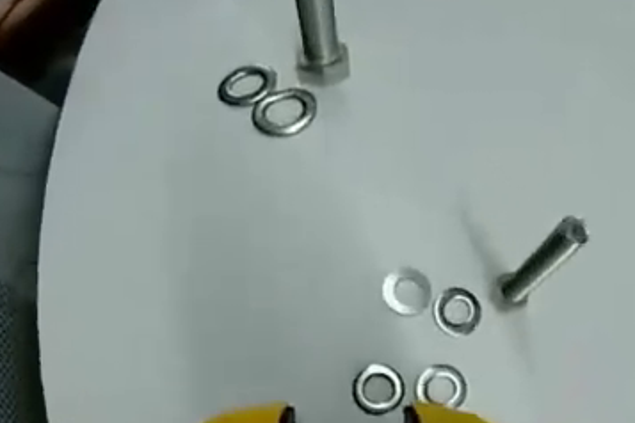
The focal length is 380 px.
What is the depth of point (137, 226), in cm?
17.8
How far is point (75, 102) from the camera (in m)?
0.24
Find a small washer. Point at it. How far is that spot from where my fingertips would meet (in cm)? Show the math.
Where the fingertips would meet: at (361, 395), depth: about 12.8 cm
Small washer: at (374, 368), depth: about 13.8 cm
Forward = object depth - fingertip depth = 13.8 - 12.8 = 1.0 cm
Right of the fingertips: about 0.6 cm
Down from the fingertips: about -0.7 cm
Straight-line distance = sqrt(forward^2 + right^2 + down^2) = sqrt(1.0^2 + 0.6^2 + (-0.7)^2) = 1.4 cm
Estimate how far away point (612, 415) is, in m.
0.12
